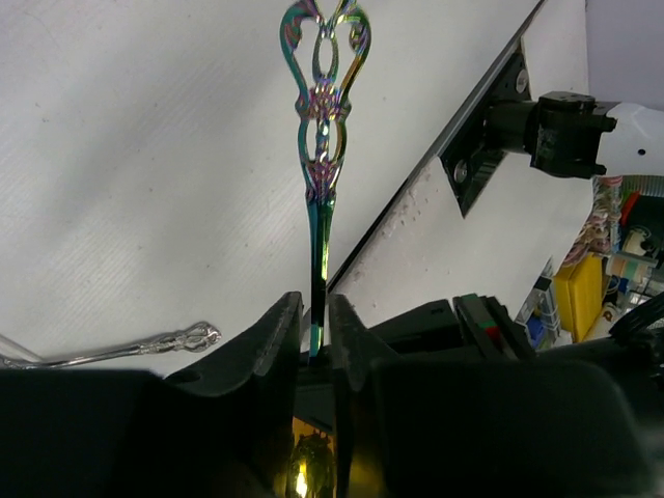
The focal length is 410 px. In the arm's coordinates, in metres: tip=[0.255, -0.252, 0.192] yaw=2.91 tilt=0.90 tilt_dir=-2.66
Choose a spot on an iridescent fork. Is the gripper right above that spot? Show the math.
Iridescent fork: at (324, 104)
Going straight down, the gripper lands at: (140, 217)
Offset right in the picture: about 0.005 m
Offset up in the picture: about 0.068 m
Picture right, in the arm's axes = (cos(yaw), sin(yaw)) = (cos(2.91), sin(2.91)) = (-0.973, 0.230)
Picture up, in the arm's axes = (-sin(yaw), cos(yaw)) = (-0.230, -0.973)
Move = offset right * picture right + offset up * picture up = 0.005 * (-0.973, 0.230) + 0.068 * (-0.230, -0.973) = (-0.021, -0.065) m
Target = tip + move = (0.255, -0.252) + (-0.021, -0.065) = (0.234, -0.317) m
Distance to move = sqrt((-0.021)^2 + (-0.065)^2) = 0.068 m
Lined up (within 0.02 m)? 0.068 >= 0.02, so no
